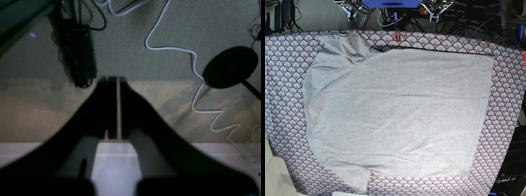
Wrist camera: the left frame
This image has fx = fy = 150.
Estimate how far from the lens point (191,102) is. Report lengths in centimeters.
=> 85.7 cm
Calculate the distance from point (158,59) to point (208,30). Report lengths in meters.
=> 0.209 m
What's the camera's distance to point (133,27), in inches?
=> 21.7 in
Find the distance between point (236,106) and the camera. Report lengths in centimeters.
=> 93.1 cm
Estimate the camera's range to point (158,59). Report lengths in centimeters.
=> 65.2 cm
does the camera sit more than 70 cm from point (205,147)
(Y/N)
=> Y
